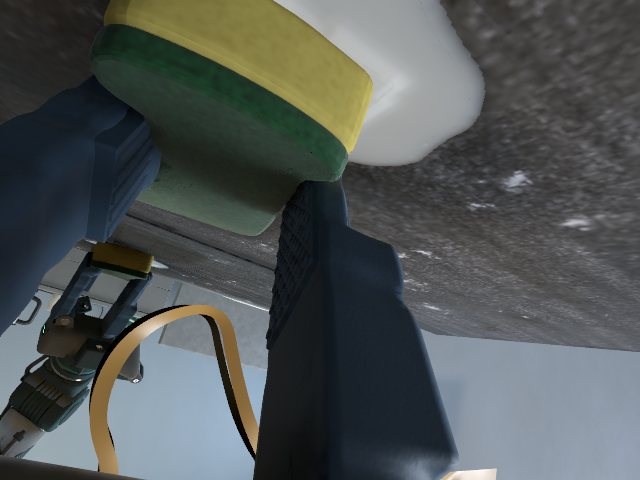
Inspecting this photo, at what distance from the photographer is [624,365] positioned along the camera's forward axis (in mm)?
870

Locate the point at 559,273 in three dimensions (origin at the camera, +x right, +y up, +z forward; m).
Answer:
(0.128, -0.018, 0.208)

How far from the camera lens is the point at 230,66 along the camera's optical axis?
3.28 inches

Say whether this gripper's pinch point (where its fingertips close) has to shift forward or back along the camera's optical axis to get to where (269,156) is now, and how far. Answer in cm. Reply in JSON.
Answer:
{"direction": "back", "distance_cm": 4.4}

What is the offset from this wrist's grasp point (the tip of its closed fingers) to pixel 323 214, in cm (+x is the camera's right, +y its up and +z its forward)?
(1.0, -1.6, -4.8)

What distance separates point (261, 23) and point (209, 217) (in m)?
0.089

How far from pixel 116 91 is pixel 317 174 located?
50 mm

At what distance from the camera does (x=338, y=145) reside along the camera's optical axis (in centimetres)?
9.5

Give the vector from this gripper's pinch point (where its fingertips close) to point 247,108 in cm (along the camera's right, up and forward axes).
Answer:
(-0.6, 0.6, -6.0)

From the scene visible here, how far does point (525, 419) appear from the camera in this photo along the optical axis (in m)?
0.663

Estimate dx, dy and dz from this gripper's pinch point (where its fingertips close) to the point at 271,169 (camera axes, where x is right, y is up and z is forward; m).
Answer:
(-0.004, -0.003, -0.037)

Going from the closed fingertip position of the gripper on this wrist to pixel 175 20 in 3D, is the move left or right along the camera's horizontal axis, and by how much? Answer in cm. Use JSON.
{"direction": "left", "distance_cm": 2.0}

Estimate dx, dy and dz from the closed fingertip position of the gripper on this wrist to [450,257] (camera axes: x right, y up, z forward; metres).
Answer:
(0.086, -0.033, 0.084)

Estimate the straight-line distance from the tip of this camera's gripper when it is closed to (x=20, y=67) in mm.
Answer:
116

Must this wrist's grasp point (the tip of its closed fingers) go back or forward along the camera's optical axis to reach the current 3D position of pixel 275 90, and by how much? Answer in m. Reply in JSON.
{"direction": "back", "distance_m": 0.055}

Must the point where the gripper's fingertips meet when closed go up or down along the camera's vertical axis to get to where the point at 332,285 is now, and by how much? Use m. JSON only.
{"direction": "down", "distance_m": 0.031}

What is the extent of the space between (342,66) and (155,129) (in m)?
0.052

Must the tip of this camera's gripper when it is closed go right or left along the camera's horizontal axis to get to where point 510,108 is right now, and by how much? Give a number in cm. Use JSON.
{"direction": "right", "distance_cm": 6.1}

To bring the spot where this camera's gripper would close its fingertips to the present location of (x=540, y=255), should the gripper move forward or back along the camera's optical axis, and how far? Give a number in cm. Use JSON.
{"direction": "forward", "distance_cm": 4.9}

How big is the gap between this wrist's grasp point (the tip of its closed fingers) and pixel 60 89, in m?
0.105
